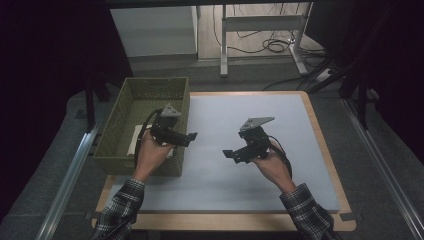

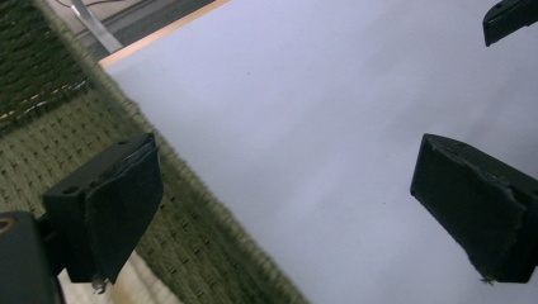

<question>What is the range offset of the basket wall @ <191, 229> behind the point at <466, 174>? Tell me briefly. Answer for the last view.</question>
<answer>15.0 cm.</answer>
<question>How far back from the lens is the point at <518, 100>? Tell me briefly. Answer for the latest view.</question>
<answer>28.5 cm.</answer>
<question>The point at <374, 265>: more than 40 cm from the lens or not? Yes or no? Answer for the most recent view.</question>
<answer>no</answer>
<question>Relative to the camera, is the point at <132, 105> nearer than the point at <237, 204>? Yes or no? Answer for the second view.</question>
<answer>yes</answer>
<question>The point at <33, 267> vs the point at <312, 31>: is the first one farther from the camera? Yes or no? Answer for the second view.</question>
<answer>no</answer>
